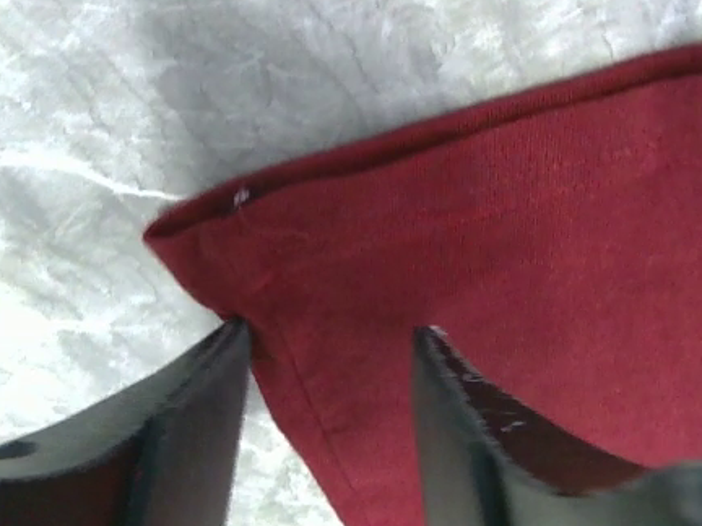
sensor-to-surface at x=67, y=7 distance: 11 centimeters.
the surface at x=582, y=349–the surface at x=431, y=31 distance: 9 centimeters.
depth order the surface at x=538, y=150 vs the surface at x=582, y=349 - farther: The surface at x=582, y=349.
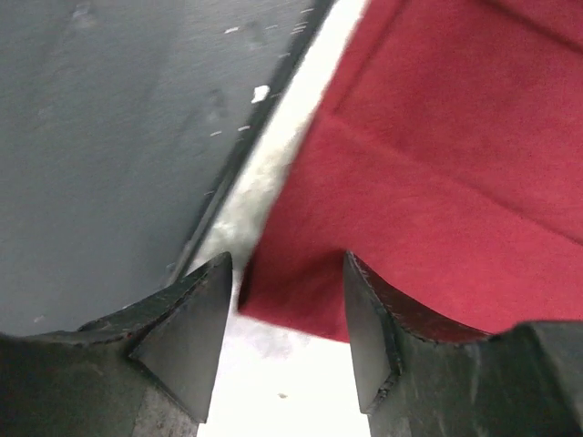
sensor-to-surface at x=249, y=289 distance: 15 centimeters.
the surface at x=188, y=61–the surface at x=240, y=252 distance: 8 centimeters.
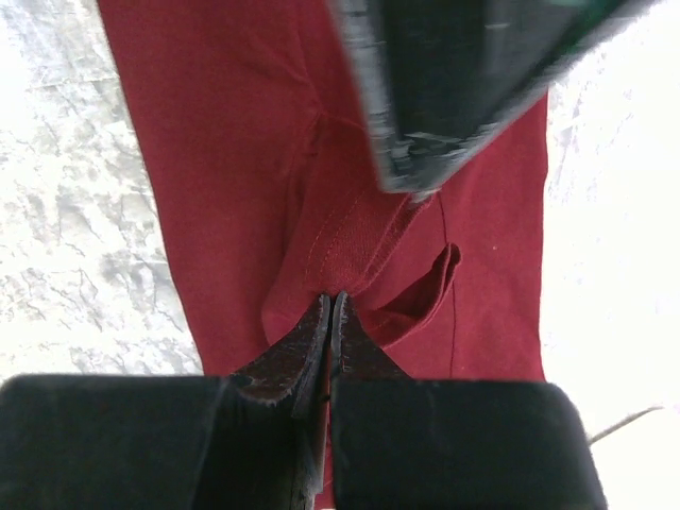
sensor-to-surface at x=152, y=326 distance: 23 centimeters.
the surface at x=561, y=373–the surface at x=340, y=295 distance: 34 centimeters.
